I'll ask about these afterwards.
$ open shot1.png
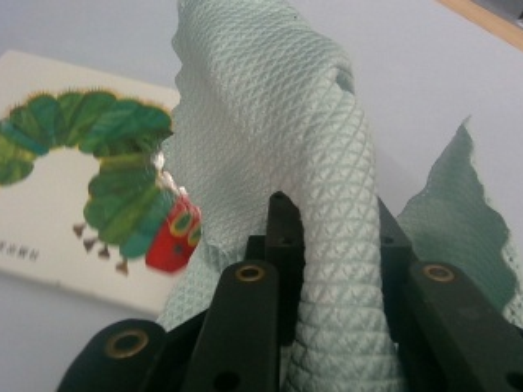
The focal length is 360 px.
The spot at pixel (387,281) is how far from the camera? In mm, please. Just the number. 74
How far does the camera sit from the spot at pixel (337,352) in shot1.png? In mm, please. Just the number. 63
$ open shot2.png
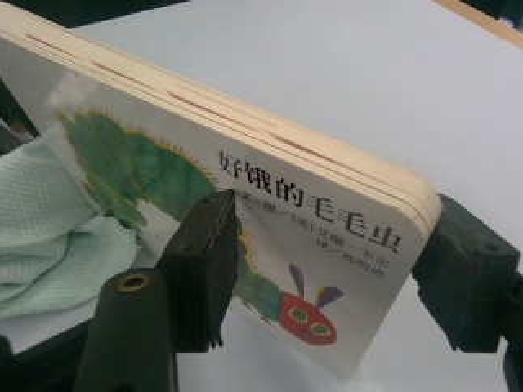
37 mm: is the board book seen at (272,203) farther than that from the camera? Yes.
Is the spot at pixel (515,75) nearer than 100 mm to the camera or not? No.
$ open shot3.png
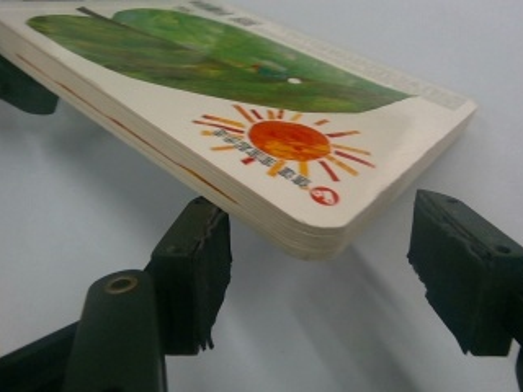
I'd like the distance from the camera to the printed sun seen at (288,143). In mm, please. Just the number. 96
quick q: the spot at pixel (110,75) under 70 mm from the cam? No.
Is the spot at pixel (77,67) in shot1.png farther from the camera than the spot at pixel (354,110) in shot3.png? Yes.
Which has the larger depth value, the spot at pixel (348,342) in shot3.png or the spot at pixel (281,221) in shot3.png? spot at pixel (348,342) in shot3.png
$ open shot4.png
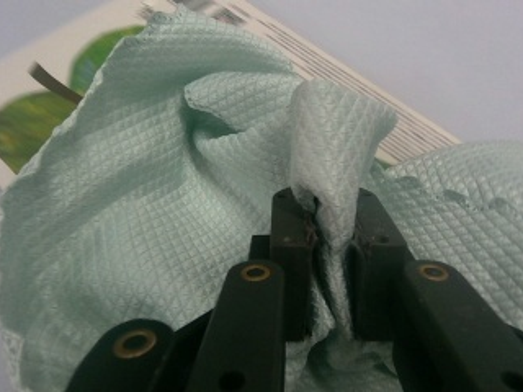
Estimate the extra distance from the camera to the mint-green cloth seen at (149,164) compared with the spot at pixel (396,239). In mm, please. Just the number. 42
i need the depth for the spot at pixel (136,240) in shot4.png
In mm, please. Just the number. 103
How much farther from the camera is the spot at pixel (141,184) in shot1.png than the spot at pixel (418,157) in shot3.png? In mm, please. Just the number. 94
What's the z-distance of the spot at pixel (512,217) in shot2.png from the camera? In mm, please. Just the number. 212
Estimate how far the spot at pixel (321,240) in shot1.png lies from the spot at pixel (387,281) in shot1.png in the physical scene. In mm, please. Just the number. 19
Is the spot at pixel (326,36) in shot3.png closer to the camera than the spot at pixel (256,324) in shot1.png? No.
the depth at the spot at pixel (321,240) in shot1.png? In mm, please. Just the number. 69
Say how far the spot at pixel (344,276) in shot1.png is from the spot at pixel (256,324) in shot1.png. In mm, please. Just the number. 19
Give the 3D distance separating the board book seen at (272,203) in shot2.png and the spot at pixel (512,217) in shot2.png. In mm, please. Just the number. 199
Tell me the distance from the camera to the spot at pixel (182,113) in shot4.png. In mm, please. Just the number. 123
